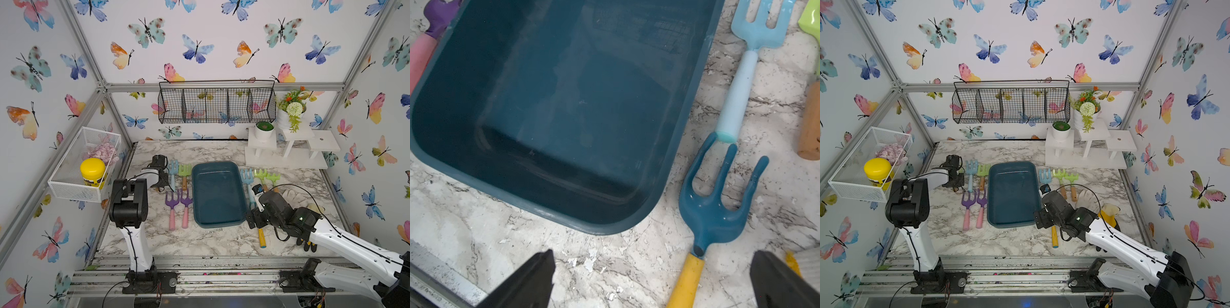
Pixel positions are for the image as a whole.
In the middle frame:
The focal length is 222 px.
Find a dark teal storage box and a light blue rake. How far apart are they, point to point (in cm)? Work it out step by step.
Dark teal storage box: at (552, 82), depth ≈ 26.9 cm
Light blue rake: at (756, 23), depth ≈ 27.1 cm
Difference across the image ≈ 25.8 cm
Depth difference = 27.1 - 26.9 = 0.2 cm
Straight-line distance = √(difference across the image² + depth difference²) = √(25.8² + 0.2²) = 25.8 cm
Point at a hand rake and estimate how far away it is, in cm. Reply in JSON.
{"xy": [711, 215], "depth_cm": 22.0}
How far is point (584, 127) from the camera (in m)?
0.256
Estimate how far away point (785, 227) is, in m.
0.225
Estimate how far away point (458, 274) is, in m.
0.235
